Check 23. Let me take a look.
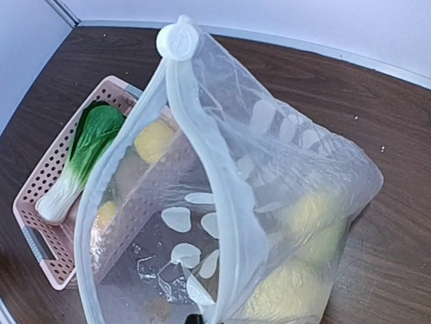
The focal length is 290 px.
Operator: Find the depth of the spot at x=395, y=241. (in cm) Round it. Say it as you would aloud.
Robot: thirty centimetres
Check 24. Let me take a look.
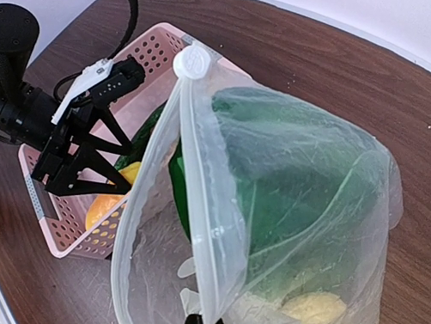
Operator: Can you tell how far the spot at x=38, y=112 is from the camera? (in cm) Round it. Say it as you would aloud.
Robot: twenty-four centimetres
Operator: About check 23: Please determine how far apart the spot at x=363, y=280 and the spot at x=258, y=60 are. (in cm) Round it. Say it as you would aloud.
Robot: thirty-seven centimetres
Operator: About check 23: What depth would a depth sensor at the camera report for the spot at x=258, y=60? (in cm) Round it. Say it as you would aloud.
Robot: forty-seven centimetres
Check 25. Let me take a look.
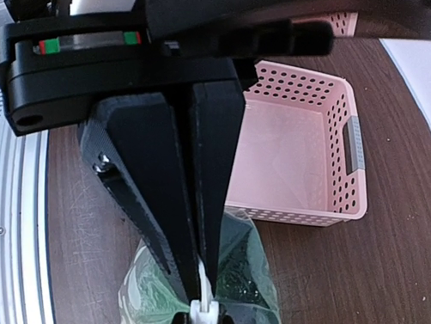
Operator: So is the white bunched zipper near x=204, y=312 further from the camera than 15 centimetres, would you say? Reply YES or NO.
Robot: NO
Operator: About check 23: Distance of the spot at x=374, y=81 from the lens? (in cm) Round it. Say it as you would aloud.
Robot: thirty-nine centimetres
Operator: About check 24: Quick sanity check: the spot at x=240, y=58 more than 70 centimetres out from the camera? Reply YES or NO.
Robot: NO
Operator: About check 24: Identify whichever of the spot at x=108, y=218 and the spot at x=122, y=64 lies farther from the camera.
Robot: the spot at x=108, y=218
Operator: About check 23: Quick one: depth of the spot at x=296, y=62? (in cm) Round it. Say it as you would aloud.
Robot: forty-five centimetres
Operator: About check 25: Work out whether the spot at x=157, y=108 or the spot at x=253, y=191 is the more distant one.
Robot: the spot at x=253, y=191
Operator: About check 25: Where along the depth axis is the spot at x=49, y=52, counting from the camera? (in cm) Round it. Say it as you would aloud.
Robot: six centimetres
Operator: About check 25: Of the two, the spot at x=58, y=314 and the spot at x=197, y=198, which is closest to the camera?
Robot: the spot at x=197, y=198
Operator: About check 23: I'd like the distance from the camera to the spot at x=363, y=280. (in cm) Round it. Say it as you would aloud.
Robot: thirty centimetres
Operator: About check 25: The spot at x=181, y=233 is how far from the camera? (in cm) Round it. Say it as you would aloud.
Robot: nine centimetres
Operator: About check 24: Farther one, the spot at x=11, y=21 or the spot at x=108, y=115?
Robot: the spot at x=108, y=115
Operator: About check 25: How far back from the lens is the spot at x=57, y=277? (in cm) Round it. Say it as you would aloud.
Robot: thirty-two centimetres
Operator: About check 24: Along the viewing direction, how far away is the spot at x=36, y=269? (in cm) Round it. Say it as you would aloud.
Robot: thirty-seven centimetres
